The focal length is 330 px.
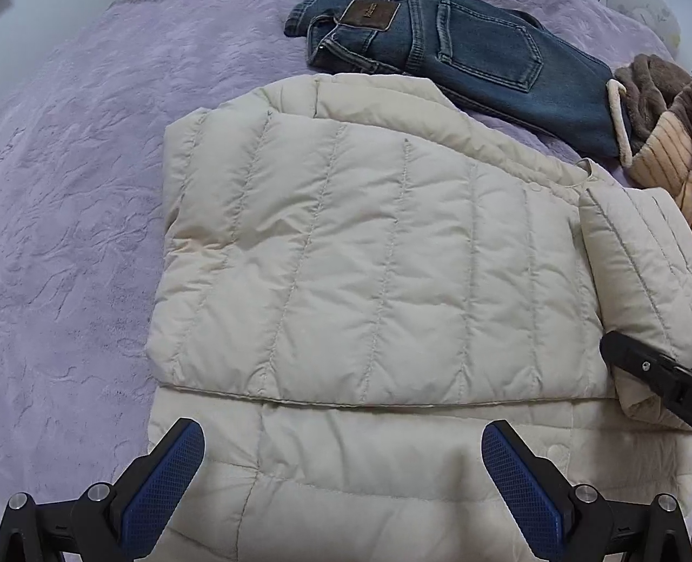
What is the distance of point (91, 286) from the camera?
0.538 ft

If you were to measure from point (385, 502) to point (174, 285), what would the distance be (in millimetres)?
140

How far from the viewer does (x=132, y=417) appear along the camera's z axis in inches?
5.45

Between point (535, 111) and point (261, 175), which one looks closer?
point (261, 175)

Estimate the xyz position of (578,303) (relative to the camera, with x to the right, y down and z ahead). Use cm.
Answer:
(13.5, 0.9, 16.0)

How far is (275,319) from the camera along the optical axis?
14.0cm

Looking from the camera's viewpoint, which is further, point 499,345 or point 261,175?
point 261,175

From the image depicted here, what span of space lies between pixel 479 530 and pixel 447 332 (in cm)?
9.3

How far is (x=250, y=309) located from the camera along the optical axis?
14.2 cm

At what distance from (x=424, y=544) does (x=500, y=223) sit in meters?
0.166

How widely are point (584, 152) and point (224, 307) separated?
40.7 cm

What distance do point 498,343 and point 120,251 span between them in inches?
8.71

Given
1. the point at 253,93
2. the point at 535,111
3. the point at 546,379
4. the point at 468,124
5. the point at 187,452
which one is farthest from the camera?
the point at 535,111

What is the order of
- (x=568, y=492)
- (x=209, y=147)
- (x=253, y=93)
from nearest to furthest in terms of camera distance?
1. (x=568, y=492)
2. (x=209, y=147)
3. (x=253, y=93)

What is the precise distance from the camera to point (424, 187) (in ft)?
0.564

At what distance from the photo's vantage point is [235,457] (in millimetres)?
120

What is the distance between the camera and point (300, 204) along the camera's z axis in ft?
0.538

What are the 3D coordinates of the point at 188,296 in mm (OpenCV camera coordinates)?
(-74, 6, 145)

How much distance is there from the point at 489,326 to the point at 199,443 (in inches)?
5.24

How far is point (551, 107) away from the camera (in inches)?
11.20

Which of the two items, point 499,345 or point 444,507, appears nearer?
point 444,507

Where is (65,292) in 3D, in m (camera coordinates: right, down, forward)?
(-0.180, 0.000, 0.159)

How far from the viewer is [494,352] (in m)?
0.139
